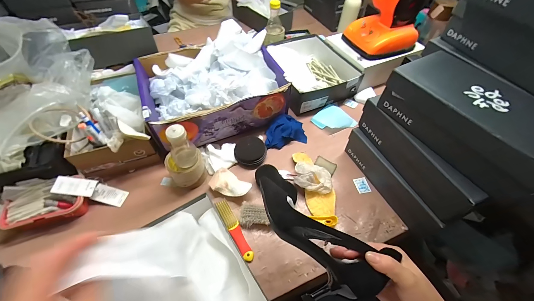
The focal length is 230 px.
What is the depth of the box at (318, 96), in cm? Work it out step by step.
Edge pixels: (287, 102), (363, 74)
True size across the line of sight ≈ 29.2 cm
Size in pixels = √((363 - 287)² + (102 - 74)²) = 81 px
Distance from the camera = focal length · true size / size in pixels = 230 · 29.2 / 81 = 82.9 cm
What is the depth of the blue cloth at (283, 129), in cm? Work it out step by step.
Edge pixels: (266, 139), (307, 139)
True size across the line of sight ≈ 12.8 cm
Size in pixels = 307 - 266 = 41 px
Distance from the camera = focal length · true size / size in pixels = 230 · 12.8 / 41 = 71.8 cm
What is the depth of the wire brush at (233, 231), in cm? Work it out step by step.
Edge pixels: (218, 200), (252, 261)
True size across the line of sight ≈ 16.5 cm
Size in pixels = √((252 - 218)² + (261 - 200)²) = 70 px
Distance from the camera = focal length · true size / size in pixels = 230 · 16.5 / 70 = 54.2 cm
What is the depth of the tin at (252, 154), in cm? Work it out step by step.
Edge pixels: (250, 136), (250, 169)
True size across the line of sight ≈ 9.6 cm
Size in pixels = 169 - 136 = 33 px
Distance from the camera = focal length · true size / size in pixels = 230 · 9.6 / 33 = 66.9 cm
